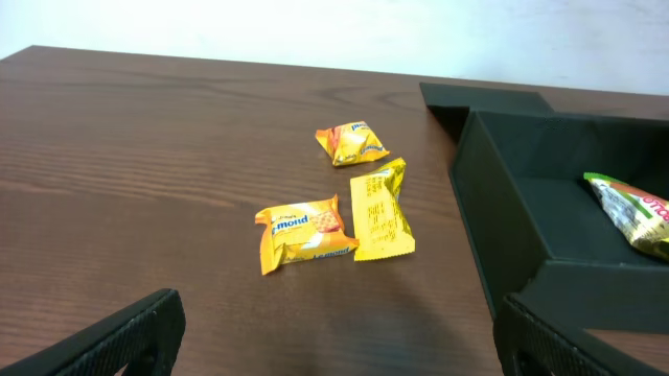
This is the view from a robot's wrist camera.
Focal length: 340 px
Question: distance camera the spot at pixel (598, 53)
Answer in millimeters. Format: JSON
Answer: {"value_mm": 570}

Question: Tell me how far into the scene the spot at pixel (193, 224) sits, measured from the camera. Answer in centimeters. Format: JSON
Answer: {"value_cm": 30.9}

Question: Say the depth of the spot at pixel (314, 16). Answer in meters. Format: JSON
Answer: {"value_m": 0.551}

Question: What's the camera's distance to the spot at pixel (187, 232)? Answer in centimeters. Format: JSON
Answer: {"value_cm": 30.1}

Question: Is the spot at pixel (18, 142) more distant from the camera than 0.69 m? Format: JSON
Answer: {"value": false}

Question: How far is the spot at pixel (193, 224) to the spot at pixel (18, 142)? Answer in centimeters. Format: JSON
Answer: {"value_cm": 26.0}

